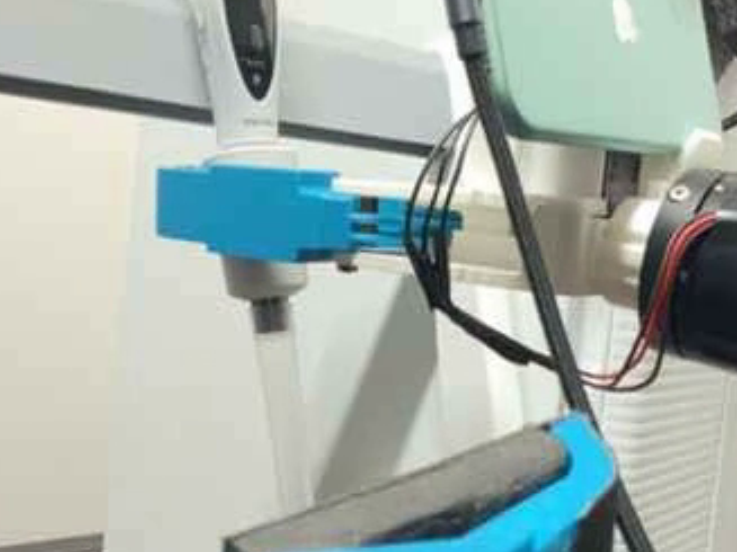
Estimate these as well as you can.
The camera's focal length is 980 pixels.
Say the depth of the point at 154,79. Measure in cm. Leave out the unit.
40.1
How far is the point at 183,118 to the point at 154,79 in cm? Leave out the unit.
2.1
Find the distance between the point at 429,233 and the camera. Measure in cm. Leave out the unit.
33.1
what's the real distance the point at 21,390 to the point at 224,14
Measure in cm. Leave out the unit.
58.6
Please estimate how far the point at 228,188 lies from the point at 429,233. Measure in cm. Leave out the unit.
8.6
